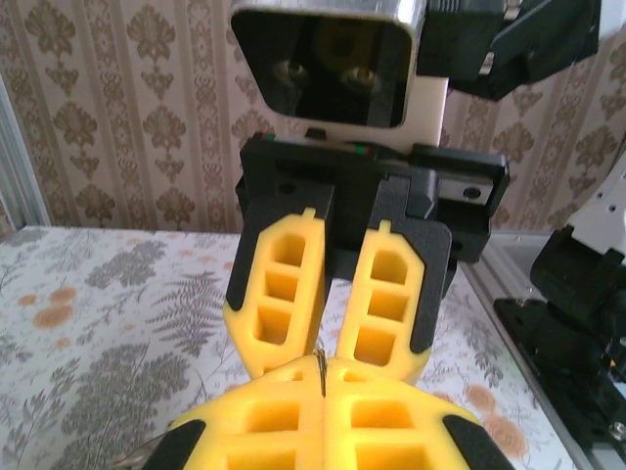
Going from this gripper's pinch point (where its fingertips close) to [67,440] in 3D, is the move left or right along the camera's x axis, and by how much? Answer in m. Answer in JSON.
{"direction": "left", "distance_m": 0.212}

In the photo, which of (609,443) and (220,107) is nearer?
(609,443)

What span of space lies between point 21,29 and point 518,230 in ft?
2.79

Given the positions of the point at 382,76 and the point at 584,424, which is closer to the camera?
the point at 382,76

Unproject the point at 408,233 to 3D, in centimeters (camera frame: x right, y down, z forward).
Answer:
(2.9, -0.1, 11.8)

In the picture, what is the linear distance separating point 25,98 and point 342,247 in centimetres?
66.4

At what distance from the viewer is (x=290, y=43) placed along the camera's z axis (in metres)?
0.09

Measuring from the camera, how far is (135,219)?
0.69 m

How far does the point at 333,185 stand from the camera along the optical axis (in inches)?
5.28

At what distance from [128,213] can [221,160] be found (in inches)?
8.10

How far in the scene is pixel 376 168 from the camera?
0.13 metres

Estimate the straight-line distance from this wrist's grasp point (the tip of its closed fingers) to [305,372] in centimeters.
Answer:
1.4

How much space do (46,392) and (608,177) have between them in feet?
1.82

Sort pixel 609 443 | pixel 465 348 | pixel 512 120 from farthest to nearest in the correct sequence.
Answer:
pixel 512 120 > pixel 465 348 > pixel 609 443

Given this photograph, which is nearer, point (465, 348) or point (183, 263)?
point (465, 348)

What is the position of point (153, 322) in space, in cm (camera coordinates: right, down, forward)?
(-19.2, 10.2, 44.6)

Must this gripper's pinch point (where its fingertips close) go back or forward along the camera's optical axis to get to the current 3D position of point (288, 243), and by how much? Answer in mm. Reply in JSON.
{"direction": "forward", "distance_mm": 31}

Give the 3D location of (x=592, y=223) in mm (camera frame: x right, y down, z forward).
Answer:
(247, -11, 338)

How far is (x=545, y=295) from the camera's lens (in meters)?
0.38

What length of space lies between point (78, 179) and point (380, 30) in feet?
2.33

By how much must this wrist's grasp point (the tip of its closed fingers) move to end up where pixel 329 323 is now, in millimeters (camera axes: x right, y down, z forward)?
(14, 71, 366)

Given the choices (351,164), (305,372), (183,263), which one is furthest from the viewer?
(183,263)

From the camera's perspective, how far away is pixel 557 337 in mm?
388

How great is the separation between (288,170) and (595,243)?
1.067ft

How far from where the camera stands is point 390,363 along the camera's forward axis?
106 mm

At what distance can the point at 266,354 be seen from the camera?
0.11 metres

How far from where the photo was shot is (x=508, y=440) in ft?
1.10
